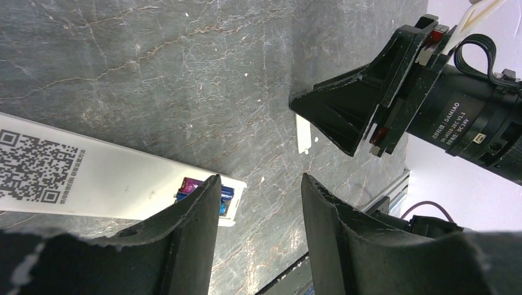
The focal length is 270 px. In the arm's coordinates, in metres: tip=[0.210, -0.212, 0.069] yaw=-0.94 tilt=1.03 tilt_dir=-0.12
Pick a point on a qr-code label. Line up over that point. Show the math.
Qr-code label: at (37, 160)
Where the gripper would land: (195, 163)
Offset right in the picture ~ -0.089 m
Offset up in the picture ~ 0.023 m
Picture right, in the arm's axes = (cos(yaw), sin(yaw)) = (cos(-0.94), sin(-0.94)) = (0.590, -0.808)
Picture up, in the arm's axes = (-sin(yaw), cos(yaw)) = (0.808, 0.590)
Move = offset right * picture right + offset up * picture up = -0.089 * (0.590, -0.808) + 0.023 * (0.808, 0.590) = (-0.034, 0.085) m
Goal = tip + move = (0.210, -0.212) + (-0.034, 0.085) = (0.176, -0.127) m
Distance to move = sqrt((-0.034)**2 + 0.085**2) = 0.092 m
Lined up to begin with (within 0.02 m)? 0.092 >= 0.02, so no
